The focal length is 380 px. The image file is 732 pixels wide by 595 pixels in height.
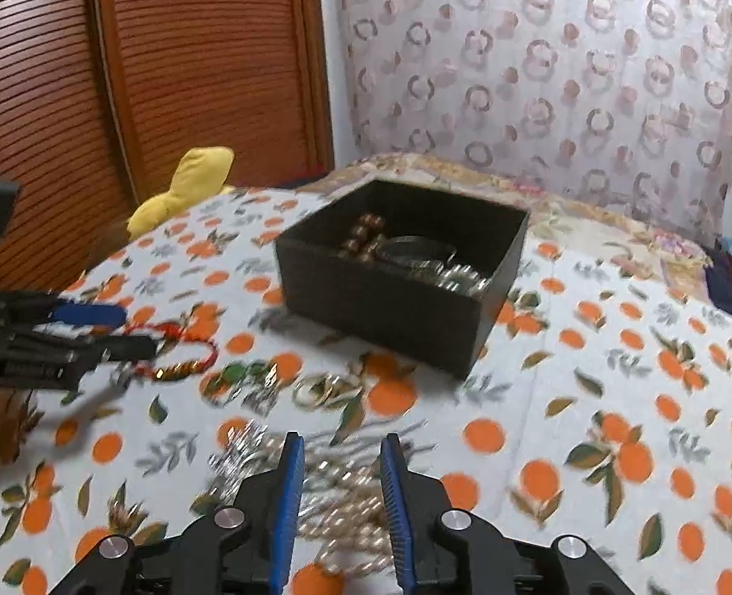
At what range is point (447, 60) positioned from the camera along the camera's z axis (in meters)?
1.74

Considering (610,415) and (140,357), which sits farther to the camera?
(140,357)

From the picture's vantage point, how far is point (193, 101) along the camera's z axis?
83.3cm

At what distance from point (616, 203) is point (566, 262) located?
6.130ft

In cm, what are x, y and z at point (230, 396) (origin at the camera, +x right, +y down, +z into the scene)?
(-7.5, 5.3, 19.7)

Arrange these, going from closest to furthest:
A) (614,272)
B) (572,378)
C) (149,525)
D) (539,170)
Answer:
(149,525), (572,378), (614,272), (539,170)

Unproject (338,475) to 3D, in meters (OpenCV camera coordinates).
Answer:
(-0.012, 0.079, 0.159)

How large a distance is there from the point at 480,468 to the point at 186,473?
14.2 cm

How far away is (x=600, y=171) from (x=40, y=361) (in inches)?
85.52

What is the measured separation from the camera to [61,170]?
606mm

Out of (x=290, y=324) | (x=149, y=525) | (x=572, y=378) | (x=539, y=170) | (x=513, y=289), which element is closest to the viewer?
(x=149, y=525)

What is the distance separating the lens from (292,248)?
0.22 meters

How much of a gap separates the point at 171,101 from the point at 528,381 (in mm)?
972

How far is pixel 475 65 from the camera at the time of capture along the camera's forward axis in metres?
1.69

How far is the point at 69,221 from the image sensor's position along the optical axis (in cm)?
65.7

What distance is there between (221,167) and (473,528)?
69.6 centimetres

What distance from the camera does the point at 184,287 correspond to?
0.961ft

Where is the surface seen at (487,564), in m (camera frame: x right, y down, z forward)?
(0.024, 0.049, 0.057)

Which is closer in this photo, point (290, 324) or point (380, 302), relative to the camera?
point (380, 302)

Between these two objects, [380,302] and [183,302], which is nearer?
[380,302]

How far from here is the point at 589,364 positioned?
0.683 ft

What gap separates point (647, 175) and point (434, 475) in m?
2.09

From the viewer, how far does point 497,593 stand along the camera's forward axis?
1.95 inches
